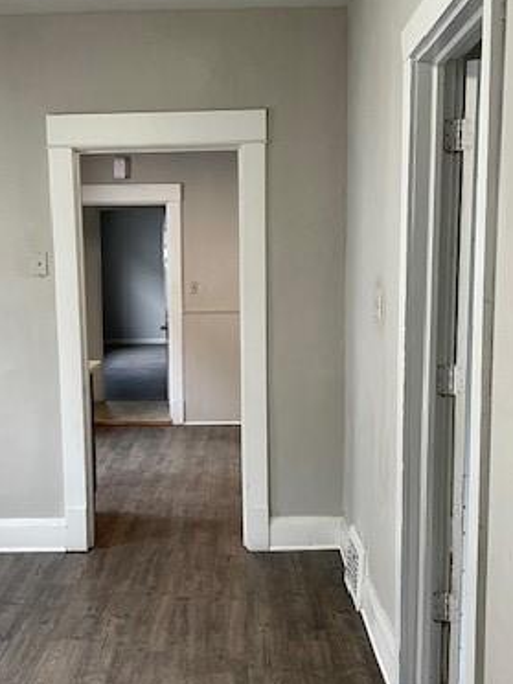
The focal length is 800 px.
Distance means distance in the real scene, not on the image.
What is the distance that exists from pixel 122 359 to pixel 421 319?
30.2 ft

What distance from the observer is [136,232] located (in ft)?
43.8

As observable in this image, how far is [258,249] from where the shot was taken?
3800mm

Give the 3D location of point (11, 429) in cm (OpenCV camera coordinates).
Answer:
(-121, 43, 389)

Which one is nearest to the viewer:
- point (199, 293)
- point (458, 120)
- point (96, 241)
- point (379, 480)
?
point (458, 120)

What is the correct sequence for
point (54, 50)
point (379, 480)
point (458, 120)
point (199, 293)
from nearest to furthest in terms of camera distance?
1. point (458, 120)
2. point (379, 480)
3. point (54, 50)
4. point (199, 293)

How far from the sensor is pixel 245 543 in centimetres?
397

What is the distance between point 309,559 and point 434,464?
1566 mm

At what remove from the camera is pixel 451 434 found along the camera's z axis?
8.09ft

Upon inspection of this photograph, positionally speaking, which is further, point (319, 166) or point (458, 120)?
point (319, 166)

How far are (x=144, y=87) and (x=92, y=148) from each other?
0.36 metres

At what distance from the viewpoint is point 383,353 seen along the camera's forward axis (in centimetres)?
285

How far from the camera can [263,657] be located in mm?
2881

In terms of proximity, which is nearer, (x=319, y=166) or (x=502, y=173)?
(x=502, y=173)

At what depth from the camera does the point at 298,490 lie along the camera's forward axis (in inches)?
156

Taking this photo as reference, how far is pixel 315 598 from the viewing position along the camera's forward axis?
339 cm

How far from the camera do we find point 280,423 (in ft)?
12.9

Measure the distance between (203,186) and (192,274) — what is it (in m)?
0.73

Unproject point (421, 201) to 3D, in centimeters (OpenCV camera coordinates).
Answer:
(48, -41, 239)

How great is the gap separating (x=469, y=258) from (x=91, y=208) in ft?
19.5

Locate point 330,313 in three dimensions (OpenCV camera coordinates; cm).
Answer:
(35, -13, 389)

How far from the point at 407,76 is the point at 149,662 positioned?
2.13 m

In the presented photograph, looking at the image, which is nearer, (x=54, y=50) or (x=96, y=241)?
(x=54, y=50)
